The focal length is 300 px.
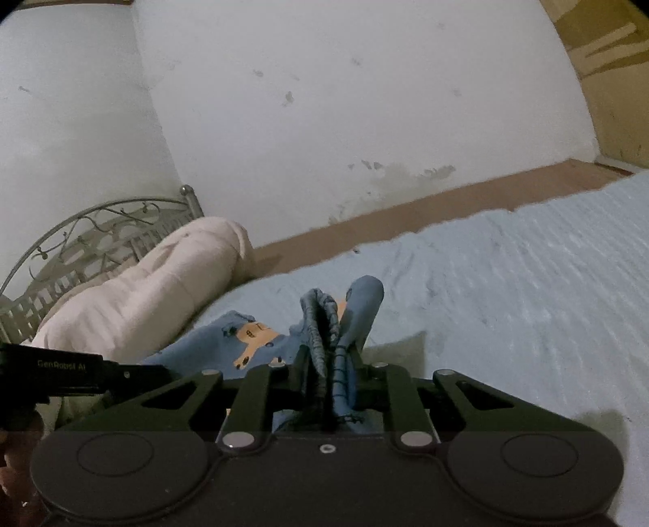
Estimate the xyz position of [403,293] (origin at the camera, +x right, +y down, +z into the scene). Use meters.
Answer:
(0.101, 0.017, 0.399)

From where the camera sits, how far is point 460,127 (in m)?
1.107

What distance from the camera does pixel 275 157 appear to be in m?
1.513

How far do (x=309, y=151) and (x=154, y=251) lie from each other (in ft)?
2.921

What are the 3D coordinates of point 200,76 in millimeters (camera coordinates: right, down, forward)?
(-782, -1246, 1430)

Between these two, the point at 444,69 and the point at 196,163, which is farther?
the point at 196,163

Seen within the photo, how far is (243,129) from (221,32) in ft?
2.217

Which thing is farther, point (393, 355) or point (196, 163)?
point (196, 163)

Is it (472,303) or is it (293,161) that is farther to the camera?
(293,161)

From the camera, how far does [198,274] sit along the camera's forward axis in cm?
76.3

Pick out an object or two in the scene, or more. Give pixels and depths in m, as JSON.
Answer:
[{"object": "metal headboard", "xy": [81, 231], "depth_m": 1.171}, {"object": "rolled cream blanket", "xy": [142, 300], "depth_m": 0.587}, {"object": "gathered elastic waistband", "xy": [320, 320], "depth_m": 0.152}, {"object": "pants", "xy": [227, 345], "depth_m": 0.251}]

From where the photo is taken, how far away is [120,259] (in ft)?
4.483

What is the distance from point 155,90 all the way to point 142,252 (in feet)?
3.980

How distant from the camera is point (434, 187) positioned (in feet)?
4.206

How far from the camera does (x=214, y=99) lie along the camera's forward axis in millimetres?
1474

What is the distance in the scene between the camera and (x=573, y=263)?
0.264 metres

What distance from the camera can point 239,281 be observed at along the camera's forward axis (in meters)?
1.014

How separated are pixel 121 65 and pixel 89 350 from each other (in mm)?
2164
